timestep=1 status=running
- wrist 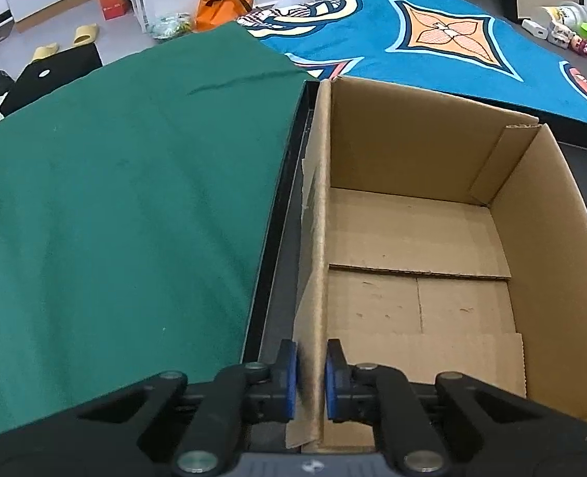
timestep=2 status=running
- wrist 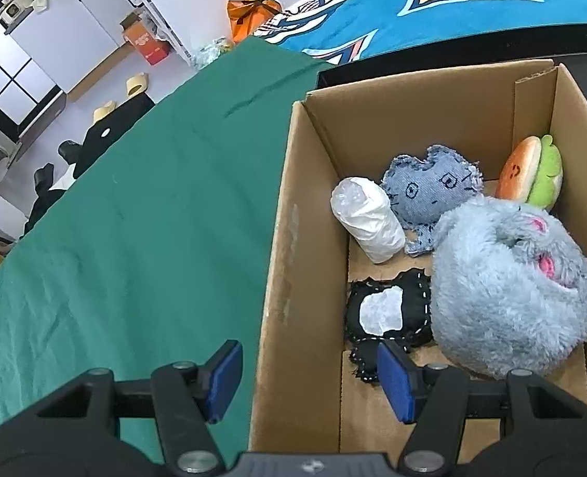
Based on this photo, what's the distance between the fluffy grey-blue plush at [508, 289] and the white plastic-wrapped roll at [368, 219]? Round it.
~9 centimetres
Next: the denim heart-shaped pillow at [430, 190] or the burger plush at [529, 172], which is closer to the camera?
The closer one is the burger plush.
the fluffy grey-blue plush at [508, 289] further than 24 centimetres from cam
No.
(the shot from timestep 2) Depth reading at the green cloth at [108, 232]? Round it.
The camera is 41 centimetres from the green cloth at [108, 232].
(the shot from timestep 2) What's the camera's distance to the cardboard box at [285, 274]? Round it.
The depth is 15 centimetres.
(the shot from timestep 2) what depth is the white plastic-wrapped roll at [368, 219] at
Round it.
About 20 centimetres from the camera.
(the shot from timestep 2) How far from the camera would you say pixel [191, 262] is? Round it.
It's roughly 32 centimetres from the lens.
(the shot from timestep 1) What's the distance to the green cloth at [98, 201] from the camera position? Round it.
The green cloth at [98, 201] sits about 31 centimetres away.
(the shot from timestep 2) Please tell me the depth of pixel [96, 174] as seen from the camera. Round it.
Depth: 49 centimetres.
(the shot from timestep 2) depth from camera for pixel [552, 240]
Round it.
It's about 14 centimetres away.
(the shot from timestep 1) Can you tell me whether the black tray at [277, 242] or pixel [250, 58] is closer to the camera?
Closer: the black tray at [277, 242]
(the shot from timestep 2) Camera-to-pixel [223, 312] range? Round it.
Its depth is about 28 centimetres.
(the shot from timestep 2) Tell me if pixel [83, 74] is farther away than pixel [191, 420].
Yes.
